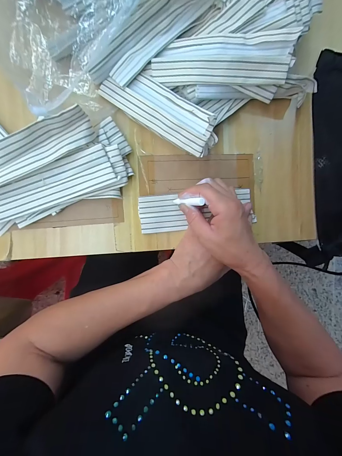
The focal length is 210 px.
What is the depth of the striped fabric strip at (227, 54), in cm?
26.8
